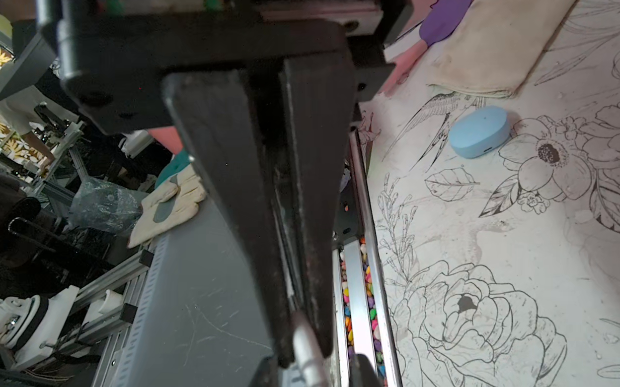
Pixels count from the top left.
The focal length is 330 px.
Question: Depth of the point at (544, 224) from the viewer? In centimetres, please.
Answer: 28.5

Question: Which one is less deep in the scene, the point at (564, 289) or the point at (116, 71)?
Answer: point at (116, 71)

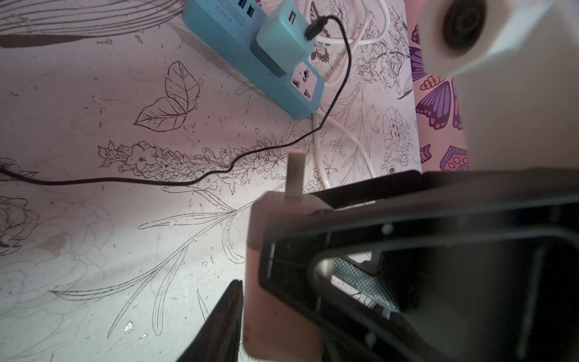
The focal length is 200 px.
Question: Depth of the point at (80, 23) from the viewer? In centimetres, please.
Answer: 14.2

Question: Which one is less deep in the scene, the point at (302, 147) or the point at (298, 57)?
Answer: point at (298, 57)

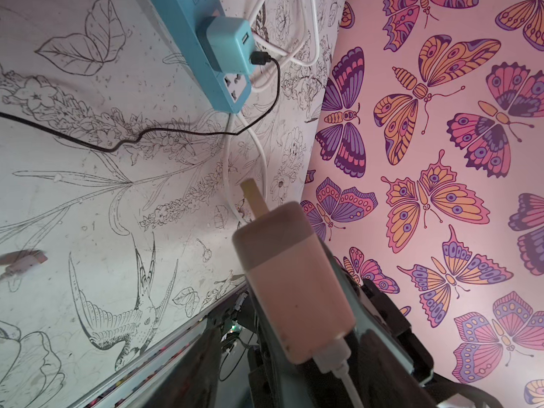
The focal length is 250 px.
Question: Depth of the point at (521, 113) from the viewer? In centimetres, please.
Answer: 51.2

Question: Which one is less deep in the scene, the point at (111, 41) or the point at (455, 110)?
Answer: point at (111, 41)

